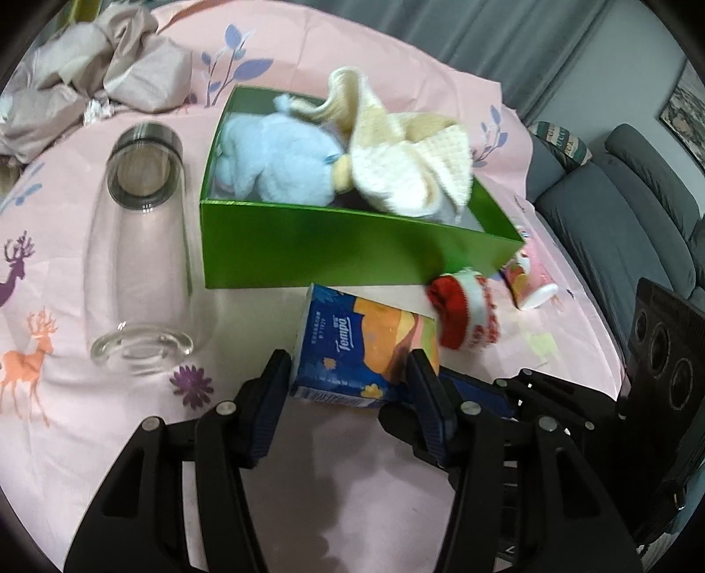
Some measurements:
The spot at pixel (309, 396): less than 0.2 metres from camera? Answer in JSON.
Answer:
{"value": true}
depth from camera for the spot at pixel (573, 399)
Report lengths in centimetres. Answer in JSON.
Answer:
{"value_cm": 10.8}
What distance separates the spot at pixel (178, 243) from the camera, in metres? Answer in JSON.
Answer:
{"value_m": 0.153}
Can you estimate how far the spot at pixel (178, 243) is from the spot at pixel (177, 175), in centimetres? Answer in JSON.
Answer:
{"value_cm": 5.1}
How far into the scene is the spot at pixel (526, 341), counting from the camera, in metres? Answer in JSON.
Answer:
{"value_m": 0.245}
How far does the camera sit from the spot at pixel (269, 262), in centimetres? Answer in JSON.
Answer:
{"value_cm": 14.6}
